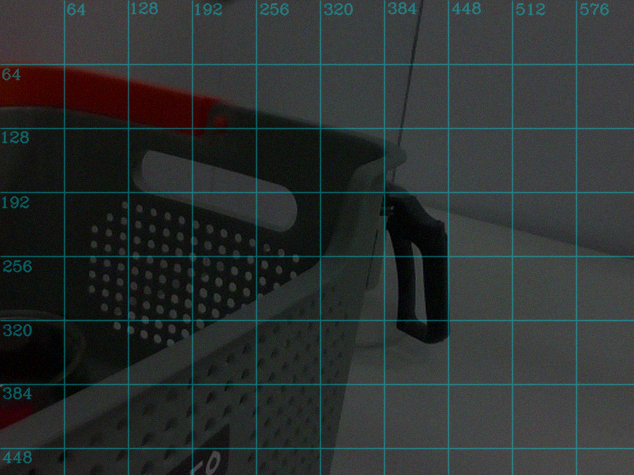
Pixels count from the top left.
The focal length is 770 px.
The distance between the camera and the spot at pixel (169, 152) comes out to 451 millimetres.
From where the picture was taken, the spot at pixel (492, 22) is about 892 millimetres away.
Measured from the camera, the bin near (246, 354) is 274 millimetres away.
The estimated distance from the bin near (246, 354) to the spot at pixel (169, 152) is 208 millimetres.
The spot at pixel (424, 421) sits 509 millimetres from the camera.
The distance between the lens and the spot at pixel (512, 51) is 891 millimetres.
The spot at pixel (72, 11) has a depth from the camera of 505 millimetres.
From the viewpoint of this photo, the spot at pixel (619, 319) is 712 millimetres away.
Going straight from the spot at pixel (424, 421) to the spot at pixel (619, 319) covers 293 millimetres.
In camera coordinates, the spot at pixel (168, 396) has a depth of 236 millimetres.
